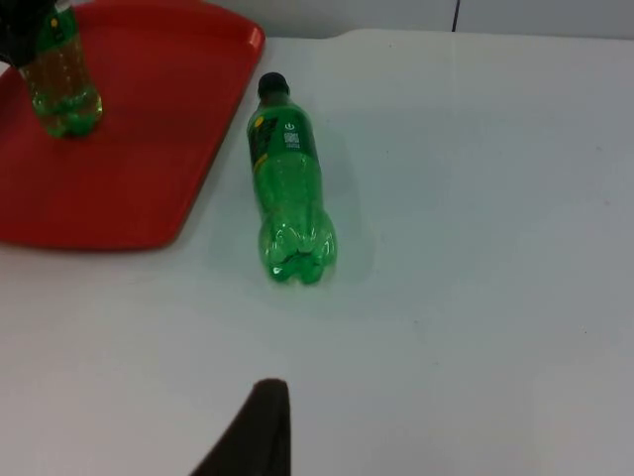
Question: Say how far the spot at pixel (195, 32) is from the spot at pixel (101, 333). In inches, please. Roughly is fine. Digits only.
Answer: 16

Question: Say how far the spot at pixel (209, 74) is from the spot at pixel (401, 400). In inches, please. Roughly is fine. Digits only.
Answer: 17

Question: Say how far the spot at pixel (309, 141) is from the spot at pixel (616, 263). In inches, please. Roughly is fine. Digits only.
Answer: 11

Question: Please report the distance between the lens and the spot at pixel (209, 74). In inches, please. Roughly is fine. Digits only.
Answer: 26

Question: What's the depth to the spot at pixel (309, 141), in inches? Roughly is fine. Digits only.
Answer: 21

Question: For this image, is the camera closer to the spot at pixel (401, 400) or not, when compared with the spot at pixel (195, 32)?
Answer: yes

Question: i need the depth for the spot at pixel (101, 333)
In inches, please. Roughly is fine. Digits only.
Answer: 18

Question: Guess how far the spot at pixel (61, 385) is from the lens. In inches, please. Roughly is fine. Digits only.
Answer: 17

